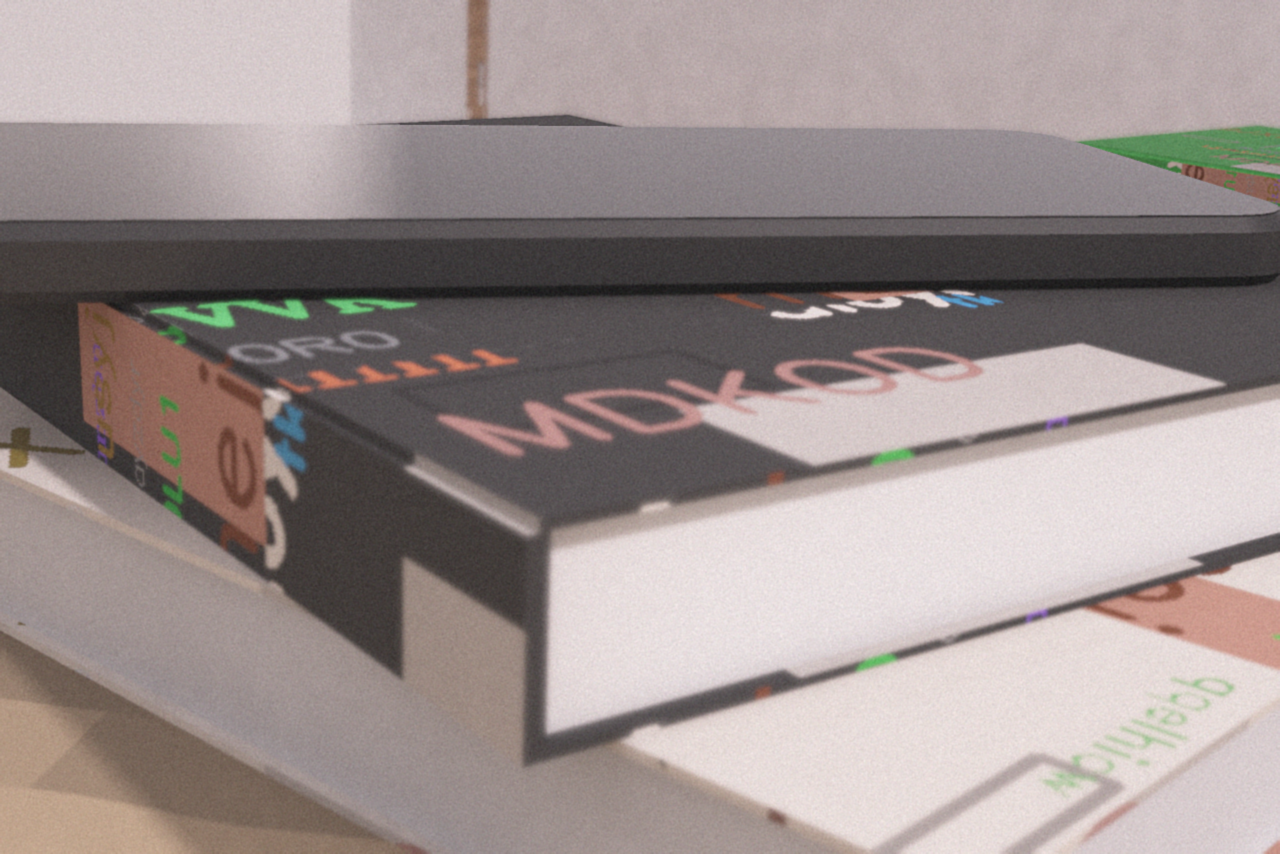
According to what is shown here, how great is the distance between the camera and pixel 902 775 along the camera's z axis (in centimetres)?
13.2

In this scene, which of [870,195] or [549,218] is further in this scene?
[870,195]

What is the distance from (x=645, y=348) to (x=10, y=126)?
112mm

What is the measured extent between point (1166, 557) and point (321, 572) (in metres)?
0.078

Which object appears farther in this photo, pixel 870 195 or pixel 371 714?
pixel 870 195

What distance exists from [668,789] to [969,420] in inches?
1.63

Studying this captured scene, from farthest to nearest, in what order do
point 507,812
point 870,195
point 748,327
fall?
point 870,195
point 748,327
point 507,812

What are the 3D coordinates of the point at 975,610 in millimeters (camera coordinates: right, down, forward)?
(29, 16, 159)

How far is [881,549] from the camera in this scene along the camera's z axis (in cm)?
15.0

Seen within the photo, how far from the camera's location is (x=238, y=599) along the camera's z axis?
0.554 feet

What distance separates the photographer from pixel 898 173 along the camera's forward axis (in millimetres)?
231

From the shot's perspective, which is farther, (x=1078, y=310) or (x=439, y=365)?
(x=1078, y=310)

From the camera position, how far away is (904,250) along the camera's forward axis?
20.0cm

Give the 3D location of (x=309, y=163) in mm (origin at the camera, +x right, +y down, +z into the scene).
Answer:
(-39, -31, 221)

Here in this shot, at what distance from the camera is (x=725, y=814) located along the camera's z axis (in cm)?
13.2

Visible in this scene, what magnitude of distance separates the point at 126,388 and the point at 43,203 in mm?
21

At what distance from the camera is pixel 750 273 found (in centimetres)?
19.7

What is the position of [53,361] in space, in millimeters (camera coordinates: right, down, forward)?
(-64, -7, 203)

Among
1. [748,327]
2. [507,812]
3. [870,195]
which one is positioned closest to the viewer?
[507,812]

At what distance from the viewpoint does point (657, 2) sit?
4558 millimetres

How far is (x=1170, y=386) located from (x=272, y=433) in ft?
0.262

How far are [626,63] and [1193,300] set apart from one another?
14.939 feet

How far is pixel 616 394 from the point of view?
0.158m
